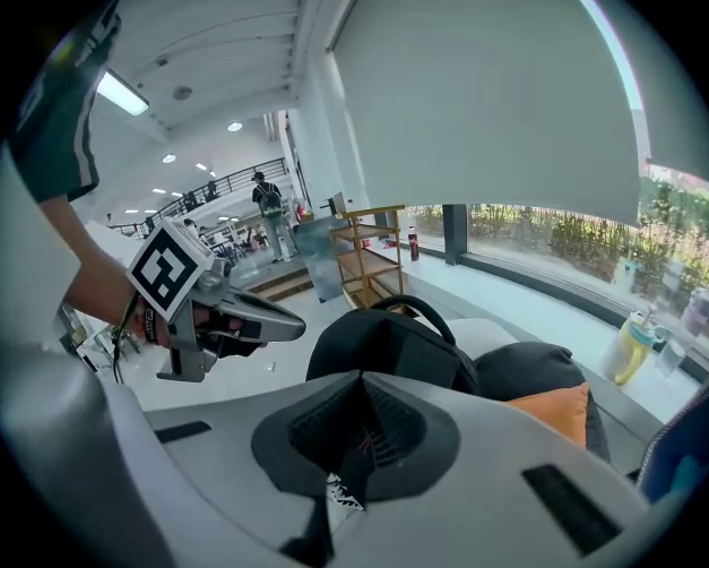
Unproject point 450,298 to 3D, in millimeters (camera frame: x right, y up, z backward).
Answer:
(466, -68, -760)

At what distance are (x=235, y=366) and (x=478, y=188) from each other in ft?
7.789

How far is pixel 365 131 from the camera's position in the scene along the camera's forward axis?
1232mm

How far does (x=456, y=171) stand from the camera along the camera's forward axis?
69.7 centimetres

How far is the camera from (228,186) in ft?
16.627

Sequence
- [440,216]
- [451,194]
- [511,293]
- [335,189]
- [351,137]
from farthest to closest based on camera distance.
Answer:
[335,189] → [351,137] → [440,216] → [451,194] → [511,293]

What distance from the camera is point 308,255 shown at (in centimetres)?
170.6

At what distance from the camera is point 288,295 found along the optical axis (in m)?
2.387

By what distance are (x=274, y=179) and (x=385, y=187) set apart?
6403 mm

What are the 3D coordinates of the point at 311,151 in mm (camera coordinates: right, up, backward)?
(-657, 1993, -2167)

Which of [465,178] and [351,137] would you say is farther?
[351,137]

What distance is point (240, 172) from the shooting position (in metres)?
5.007

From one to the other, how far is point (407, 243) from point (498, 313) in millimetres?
1123

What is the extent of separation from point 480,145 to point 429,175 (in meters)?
0.366

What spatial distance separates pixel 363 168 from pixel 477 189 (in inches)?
49.07

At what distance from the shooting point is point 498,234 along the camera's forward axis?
76.5cm

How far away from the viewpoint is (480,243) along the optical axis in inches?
35.36

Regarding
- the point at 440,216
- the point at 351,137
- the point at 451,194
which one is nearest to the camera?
the point at 451,194

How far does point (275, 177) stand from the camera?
5699mm

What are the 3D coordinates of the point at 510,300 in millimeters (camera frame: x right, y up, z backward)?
(664, -68, -571)

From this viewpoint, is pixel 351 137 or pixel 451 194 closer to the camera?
pixel 451 194

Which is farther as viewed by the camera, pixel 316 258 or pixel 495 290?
pixel 316 258

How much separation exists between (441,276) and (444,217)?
35.5 cm
